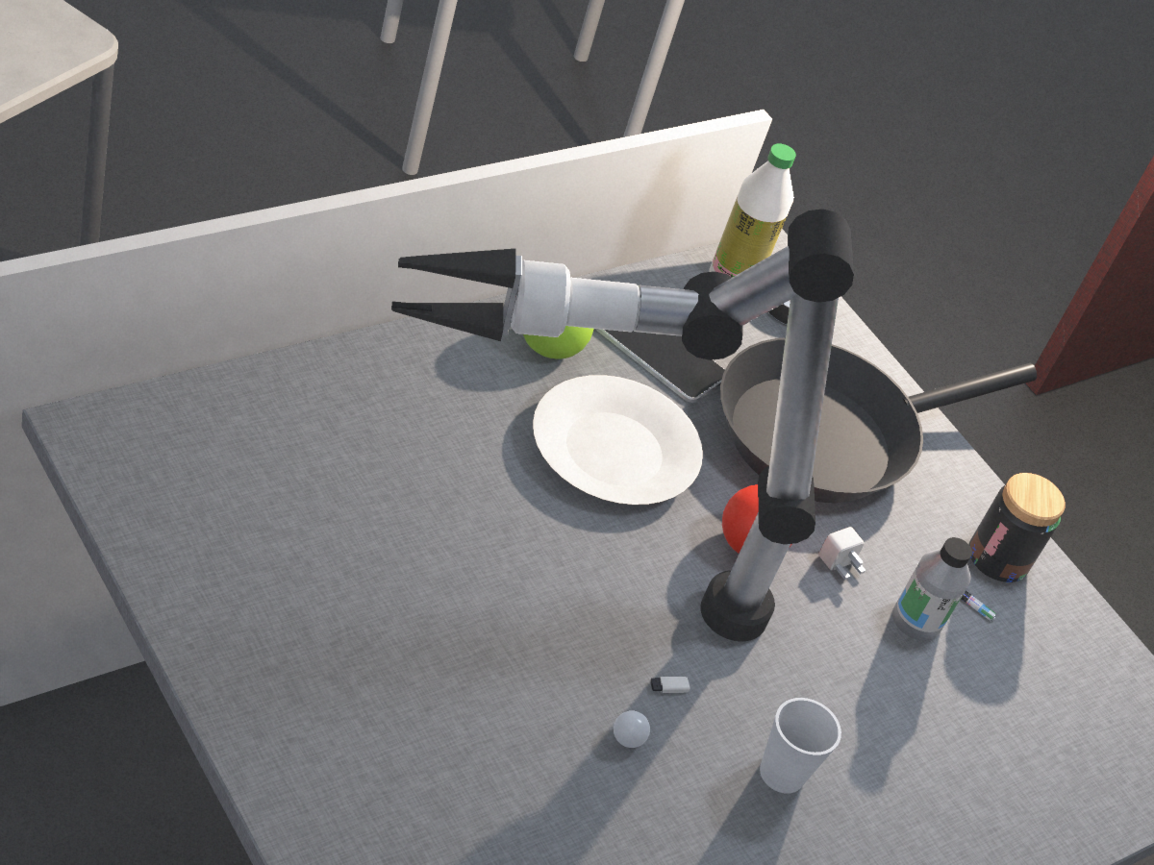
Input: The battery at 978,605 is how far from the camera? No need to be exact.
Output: 2.1 metres
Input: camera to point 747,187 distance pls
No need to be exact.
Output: 2.3 metres
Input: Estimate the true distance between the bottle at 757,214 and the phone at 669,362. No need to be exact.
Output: 0.2 metres
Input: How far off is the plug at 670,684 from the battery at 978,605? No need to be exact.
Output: 0.4 metres
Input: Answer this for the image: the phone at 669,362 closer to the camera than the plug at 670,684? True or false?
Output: false
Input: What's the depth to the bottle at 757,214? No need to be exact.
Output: 2.3 metres
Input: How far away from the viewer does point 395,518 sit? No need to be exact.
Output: 2.0 metres
